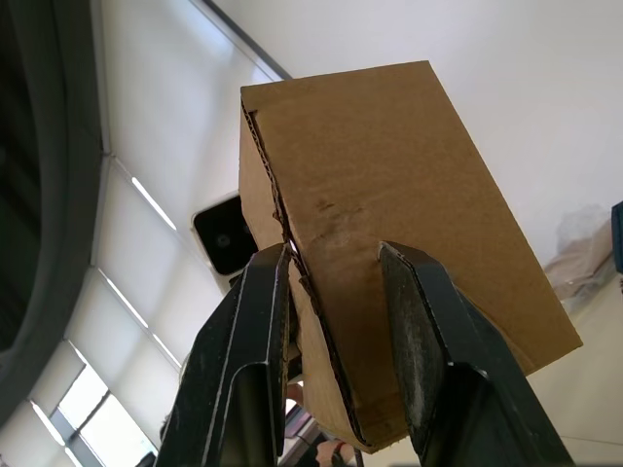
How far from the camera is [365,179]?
0.12 m

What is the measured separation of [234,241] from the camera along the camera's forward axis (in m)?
0.21

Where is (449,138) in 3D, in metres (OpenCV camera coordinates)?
(0.045, -0.031, 0.126)

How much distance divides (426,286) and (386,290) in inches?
1.02

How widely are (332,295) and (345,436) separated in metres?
0.04

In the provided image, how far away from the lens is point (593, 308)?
48.5 centimetres

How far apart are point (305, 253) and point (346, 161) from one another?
0.03 meters

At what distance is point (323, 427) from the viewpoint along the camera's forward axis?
0.428 ft

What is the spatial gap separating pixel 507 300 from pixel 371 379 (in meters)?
0.05

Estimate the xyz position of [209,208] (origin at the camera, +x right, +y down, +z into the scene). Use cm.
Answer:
(-5.7, -1.2, 21.2)

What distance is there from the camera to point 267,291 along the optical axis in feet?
0.24

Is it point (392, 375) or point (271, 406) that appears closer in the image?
point (271, 406)

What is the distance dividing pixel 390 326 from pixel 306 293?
2.5 centimetres

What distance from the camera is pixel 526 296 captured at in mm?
109

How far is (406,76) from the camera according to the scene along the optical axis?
0.13 m

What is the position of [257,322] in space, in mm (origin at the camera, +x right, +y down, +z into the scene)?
(-9, 16, 66)

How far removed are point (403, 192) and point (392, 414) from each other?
6.2 centimetres

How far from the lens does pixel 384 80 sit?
12.9cm

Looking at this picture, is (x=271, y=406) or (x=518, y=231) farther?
(x=518, y=231)

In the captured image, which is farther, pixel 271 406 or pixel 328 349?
pixel 328 349

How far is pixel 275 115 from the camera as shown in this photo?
0.388ft
